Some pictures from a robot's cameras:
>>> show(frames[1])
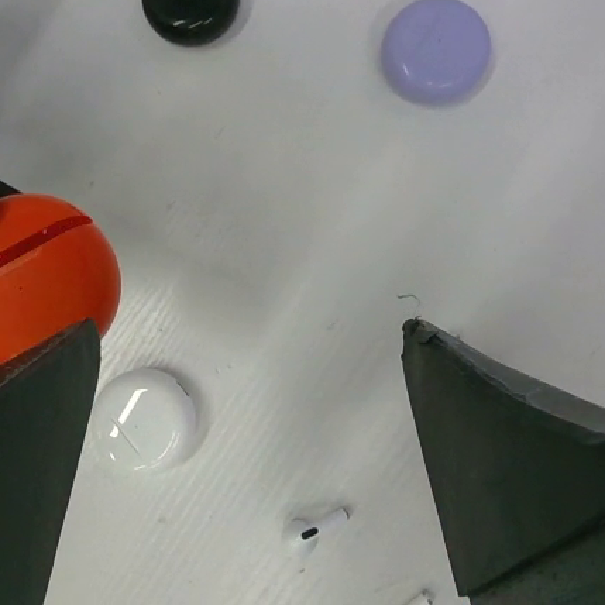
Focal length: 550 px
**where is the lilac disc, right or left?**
right

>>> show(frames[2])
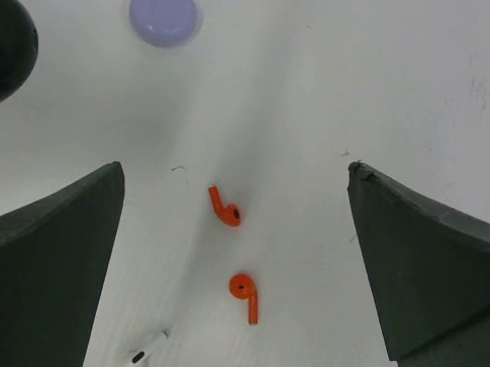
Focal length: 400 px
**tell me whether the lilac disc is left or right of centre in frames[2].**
left

